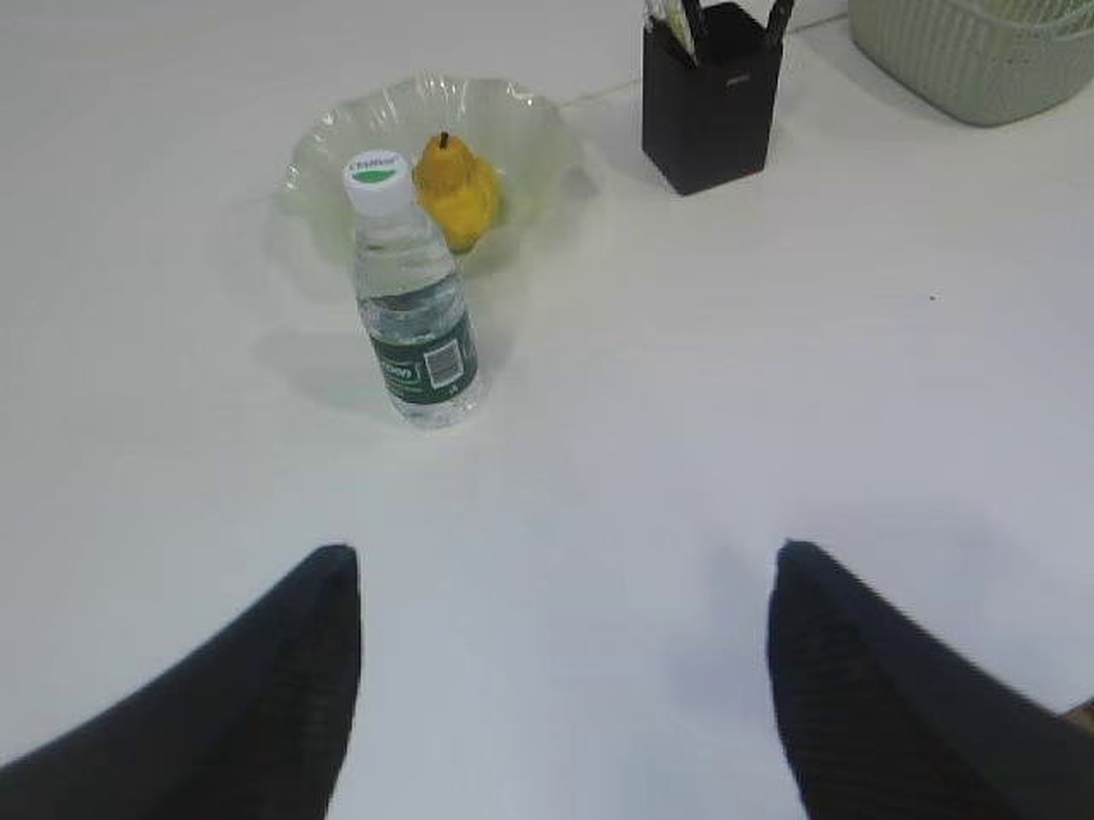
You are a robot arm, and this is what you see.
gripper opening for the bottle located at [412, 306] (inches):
2.2
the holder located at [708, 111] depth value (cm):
59.4
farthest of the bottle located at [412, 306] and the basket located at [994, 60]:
basket
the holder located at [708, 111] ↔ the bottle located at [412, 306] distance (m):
0.281
